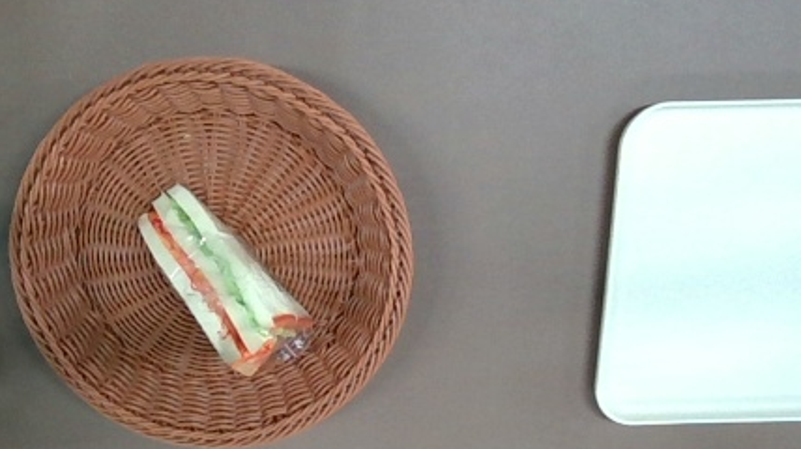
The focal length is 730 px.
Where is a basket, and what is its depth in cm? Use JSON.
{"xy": [264, 150], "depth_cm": 54.1}
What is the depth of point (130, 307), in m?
0.581
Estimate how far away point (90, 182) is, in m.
0.551
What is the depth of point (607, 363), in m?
0.600
